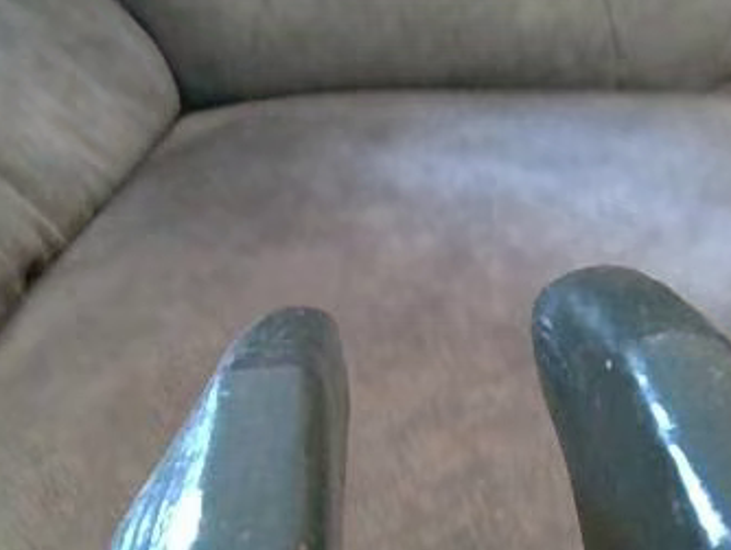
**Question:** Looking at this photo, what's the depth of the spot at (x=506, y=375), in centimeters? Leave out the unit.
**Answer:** 32.2

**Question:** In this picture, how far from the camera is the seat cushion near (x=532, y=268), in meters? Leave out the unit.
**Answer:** 0.373

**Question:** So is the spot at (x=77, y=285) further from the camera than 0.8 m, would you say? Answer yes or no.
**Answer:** No

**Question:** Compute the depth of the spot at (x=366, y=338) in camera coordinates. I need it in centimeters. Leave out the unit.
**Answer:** 34.1

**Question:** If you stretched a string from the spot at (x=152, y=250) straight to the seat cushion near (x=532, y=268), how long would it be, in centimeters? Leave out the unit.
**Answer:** 17.6

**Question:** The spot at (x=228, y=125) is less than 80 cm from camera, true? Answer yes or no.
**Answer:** Yes

